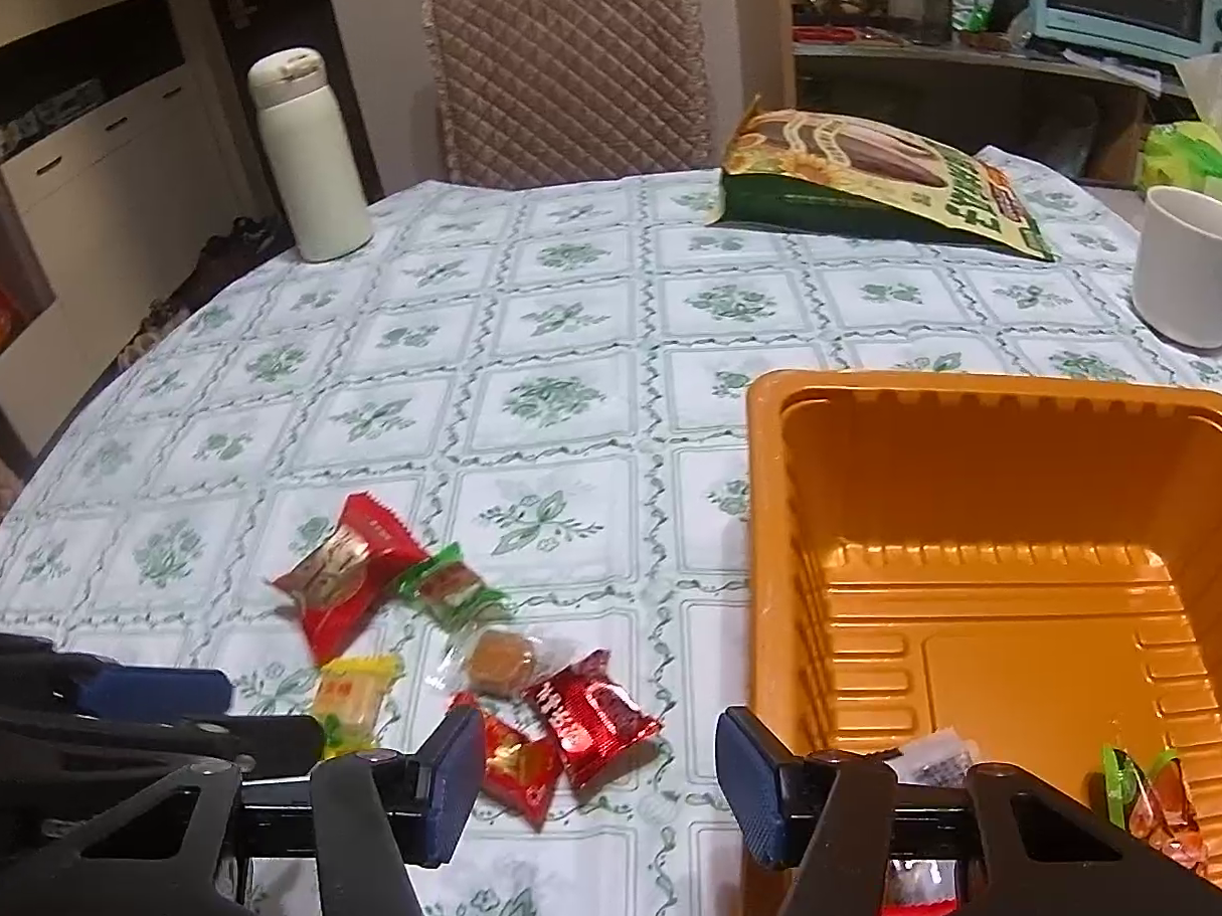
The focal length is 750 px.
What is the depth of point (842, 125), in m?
0.53
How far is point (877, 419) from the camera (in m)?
0.26
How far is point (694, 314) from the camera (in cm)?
42.2
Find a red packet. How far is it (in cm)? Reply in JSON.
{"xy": [340, 584], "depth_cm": 27.8}
